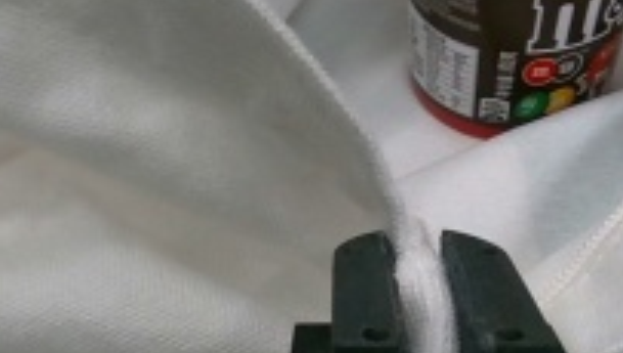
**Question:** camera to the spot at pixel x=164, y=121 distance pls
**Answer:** Approx. 10.3 centimeters.

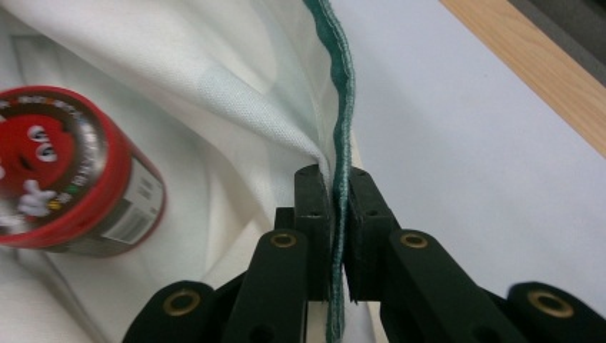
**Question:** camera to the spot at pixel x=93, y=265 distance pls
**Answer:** Approx. 17.1 centimeters.

